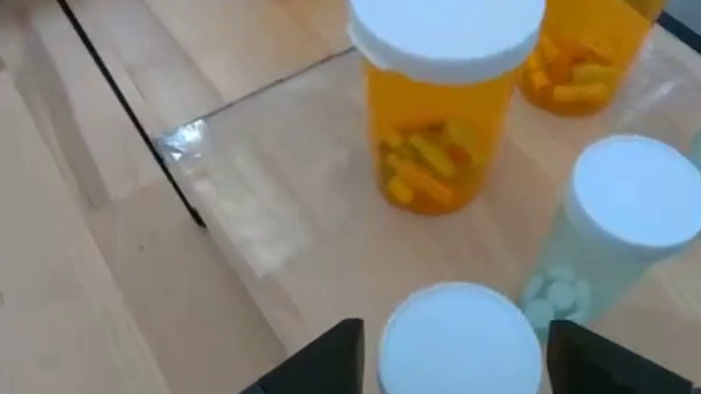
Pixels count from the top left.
Imagine arms parked at each side of the frame. Which arm, left or right, would need to stretch less to reach the orange medicine bottle at (x=602, y=13)? Format: JSON
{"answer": "right"}
From the viewpoint of someone standing in front of the camera but facing away from the lens, on which side, right or left, does the orange medicine bottle at (x=602, y=13) sit relative to the white cap at (x=448, y=33)? Format: JSON
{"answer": "right"}
